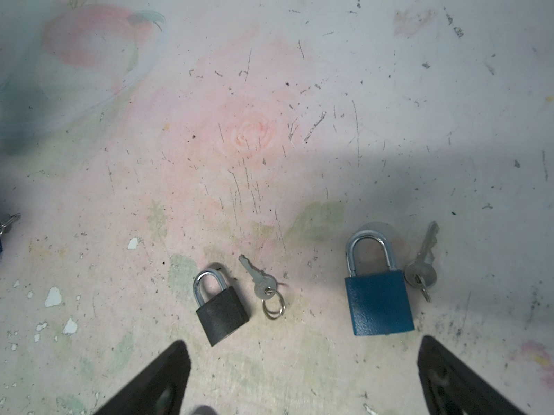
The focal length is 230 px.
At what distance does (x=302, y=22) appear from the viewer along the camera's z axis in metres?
0.211

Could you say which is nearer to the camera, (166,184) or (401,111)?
(401,111)

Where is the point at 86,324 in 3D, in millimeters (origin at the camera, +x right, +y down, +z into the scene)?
(-172, 101, 228)

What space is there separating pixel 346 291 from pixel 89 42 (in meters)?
0.371

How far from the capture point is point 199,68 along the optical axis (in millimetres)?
238

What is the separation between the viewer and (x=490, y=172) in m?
0.145

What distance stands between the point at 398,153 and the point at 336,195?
0.176ft

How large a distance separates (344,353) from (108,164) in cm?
27.1

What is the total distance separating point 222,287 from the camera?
185 mm

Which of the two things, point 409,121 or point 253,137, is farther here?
point 253,137

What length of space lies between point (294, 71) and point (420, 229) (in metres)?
0.158

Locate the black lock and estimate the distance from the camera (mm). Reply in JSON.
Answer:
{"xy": [222, 310], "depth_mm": 176}

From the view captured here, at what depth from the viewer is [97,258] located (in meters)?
0.237

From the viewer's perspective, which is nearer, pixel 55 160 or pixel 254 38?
pixel 254 38

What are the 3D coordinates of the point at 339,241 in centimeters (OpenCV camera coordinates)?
(4.7, 2.4, 16.9)

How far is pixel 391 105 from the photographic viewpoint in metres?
0.174

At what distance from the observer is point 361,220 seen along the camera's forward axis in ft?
0.546

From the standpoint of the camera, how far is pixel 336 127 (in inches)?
7.27
